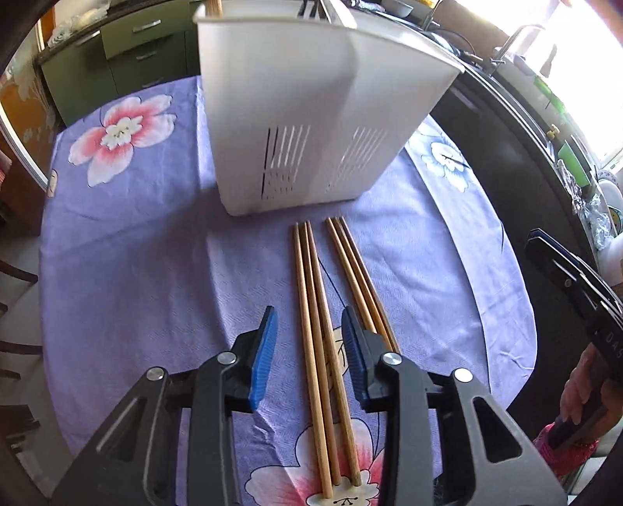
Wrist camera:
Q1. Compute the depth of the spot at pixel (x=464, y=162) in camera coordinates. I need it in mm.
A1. 310

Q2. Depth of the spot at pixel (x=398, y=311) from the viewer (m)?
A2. 0.195

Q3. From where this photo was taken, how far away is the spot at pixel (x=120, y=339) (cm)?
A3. 13.5

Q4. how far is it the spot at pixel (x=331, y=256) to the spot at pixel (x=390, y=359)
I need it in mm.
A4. 130

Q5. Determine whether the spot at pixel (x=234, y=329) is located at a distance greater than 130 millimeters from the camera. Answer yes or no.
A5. Yes.

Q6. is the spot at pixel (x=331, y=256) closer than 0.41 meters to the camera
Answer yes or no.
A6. Yes.

